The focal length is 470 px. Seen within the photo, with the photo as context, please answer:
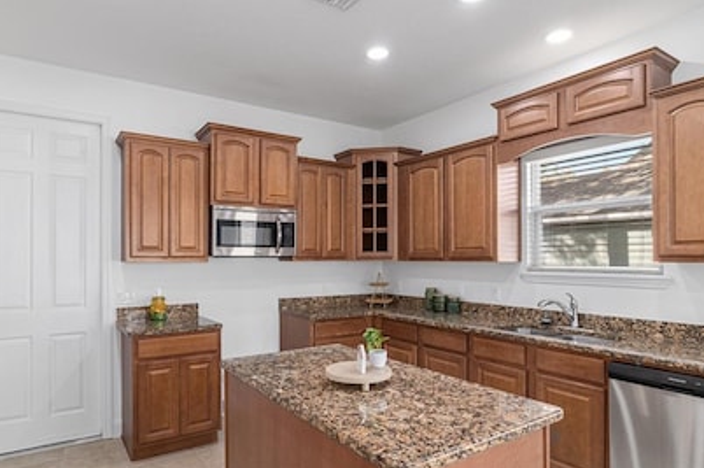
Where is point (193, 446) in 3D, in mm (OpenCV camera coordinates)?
(-1249, 1670, 3537)

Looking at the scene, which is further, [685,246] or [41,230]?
[41,230]

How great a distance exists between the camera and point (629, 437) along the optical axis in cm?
250

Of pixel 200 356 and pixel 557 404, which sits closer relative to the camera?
pixel 557 404

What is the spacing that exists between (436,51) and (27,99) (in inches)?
122

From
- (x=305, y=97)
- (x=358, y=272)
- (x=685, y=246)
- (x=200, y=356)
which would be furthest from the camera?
(x=358, y=272)

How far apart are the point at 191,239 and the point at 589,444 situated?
125 inches

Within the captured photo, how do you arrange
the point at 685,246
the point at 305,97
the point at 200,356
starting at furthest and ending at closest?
1. the point at 305,97
2. the point at 200,356
3. the point at 685,246

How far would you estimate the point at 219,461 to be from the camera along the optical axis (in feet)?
10.8

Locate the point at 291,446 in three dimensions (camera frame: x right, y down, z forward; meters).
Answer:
(-0.22, 0.78, 1.66)

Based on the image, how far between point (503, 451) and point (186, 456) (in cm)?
277

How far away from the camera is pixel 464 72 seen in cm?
392

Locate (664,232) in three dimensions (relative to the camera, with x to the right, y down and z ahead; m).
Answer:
(1.80, 0.00, 2.77)

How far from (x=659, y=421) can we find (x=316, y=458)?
1903 mm

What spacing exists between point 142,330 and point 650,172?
361 centimetres

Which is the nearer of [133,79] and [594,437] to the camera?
[594,437]

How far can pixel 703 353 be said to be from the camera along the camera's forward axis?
2.53 meters

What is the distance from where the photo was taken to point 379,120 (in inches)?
204

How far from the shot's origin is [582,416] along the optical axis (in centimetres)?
273

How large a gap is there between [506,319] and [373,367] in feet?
7.91

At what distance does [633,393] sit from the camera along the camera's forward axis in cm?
248

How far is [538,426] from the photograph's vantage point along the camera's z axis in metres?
1.44

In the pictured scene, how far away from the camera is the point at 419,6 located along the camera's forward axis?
113 inches
